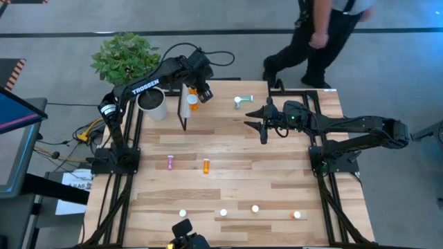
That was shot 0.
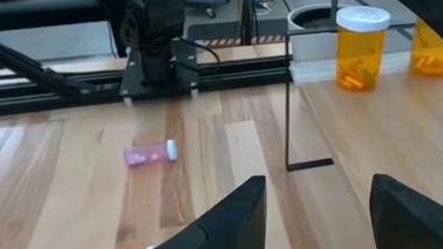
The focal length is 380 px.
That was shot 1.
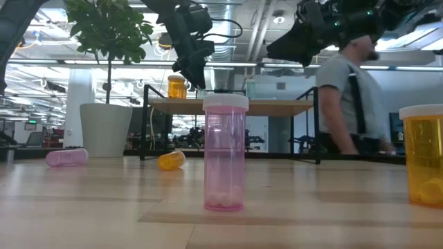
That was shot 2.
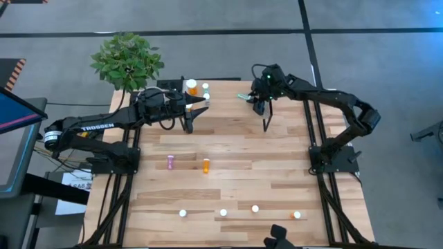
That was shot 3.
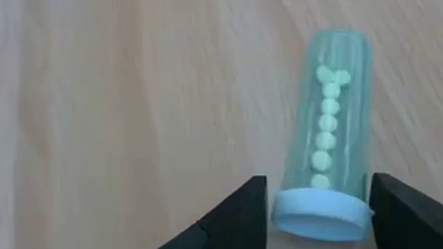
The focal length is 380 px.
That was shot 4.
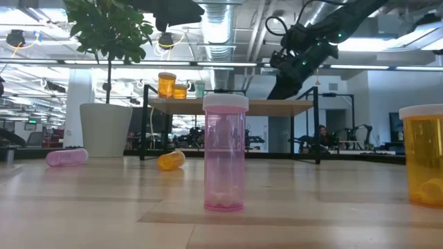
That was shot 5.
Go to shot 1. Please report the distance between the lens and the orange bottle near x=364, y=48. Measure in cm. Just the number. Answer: 30.2
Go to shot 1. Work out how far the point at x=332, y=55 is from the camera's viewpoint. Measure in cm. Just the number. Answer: 37.8
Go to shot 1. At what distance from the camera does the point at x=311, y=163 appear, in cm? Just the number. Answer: 46.8
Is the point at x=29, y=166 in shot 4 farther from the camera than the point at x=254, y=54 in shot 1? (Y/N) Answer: N
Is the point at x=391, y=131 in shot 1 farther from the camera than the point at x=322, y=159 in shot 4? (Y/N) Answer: Y
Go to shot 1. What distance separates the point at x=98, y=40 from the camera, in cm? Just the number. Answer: 295.6
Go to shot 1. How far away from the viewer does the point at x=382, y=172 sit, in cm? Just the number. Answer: 24.1
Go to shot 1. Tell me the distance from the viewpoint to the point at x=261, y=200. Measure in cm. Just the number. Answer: 8.9
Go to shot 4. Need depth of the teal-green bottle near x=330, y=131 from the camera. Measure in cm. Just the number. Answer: 11.1
